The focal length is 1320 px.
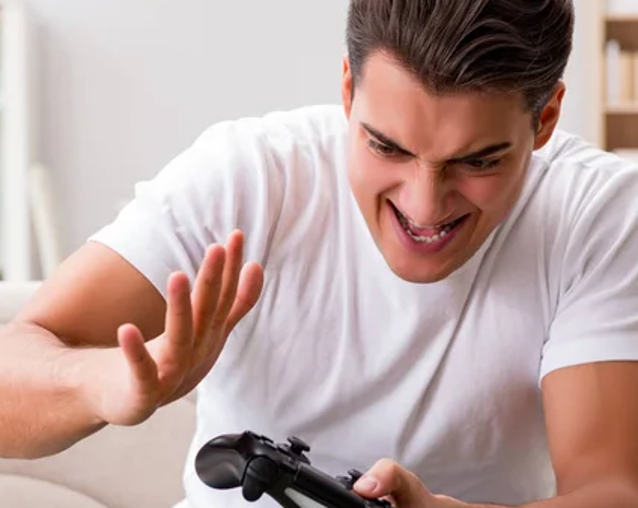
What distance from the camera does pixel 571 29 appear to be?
132 cm

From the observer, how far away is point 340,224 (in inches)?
55.8

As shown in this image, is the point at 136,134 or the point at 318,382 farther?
the point at 136,134

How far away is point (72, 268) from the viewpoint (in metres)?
1.34

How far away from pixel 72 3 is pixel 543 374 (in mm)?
4234

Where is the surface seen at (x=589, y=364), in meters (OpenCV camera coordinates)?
(0.27, 0.11, 1.34)

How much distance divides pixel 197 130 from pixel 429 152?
4.13m

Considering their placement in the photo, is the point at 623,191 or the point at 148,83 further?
the point at 148,83

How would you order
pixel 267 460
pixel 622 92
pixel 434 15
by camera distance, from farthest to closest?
pixel 622 92
pixel 434 15
pixel 267 460

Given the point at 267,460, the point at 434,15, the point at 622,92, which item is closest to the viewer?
the point at 267,460

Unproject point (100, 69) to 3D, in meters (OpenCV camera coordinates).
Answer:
(-0.87, -0.73, 5.29)

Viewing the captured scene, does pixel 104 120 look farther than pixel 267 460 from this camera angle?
Yes

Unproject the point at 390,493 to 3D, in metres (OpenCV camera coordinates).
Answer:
(0.06, 0.20, 1.08)

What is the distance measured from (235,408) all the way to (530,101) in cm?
45

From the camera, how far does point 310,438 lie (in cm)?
139

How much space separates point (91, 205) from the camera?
529 centimetres

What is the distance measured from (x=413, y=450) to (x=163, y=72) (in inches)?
161

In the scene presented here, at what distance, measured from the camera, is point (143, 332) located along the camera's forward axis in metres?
1.34

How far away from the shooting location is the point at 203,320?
1.04 m

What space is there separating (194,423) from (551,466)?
0.47m

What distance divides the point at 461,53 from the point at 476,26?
39mm

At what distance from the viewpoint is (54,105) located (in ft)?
17.3

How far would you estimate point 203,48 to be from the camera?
17.4ft
